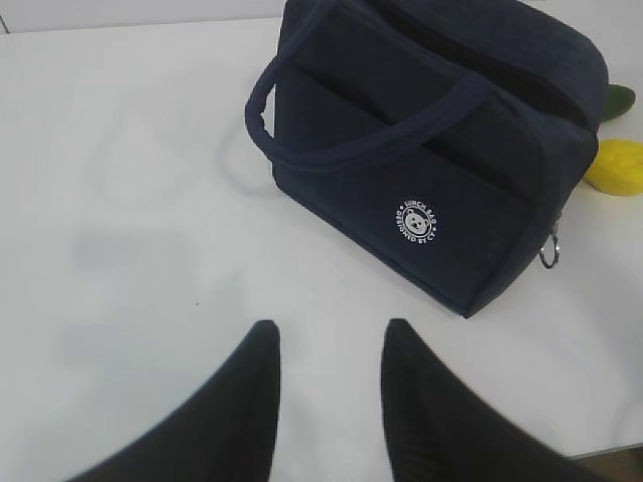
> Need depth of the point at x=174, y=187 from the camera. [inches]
19.4 inches, roughly.
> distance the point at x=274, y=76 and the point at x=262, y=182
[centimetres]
About 14.9 centimetres, straight-line.
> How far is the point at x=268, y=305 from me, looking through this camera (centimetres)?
That's 41.8 centimetres.
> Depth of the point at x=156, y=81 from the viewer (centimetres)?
Maybe 58.5 centimetres.
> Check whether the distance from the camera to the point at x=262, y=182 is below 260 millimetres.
No
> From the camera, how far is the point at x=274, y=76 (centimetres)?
Its depth is about 36.8 centimetres.
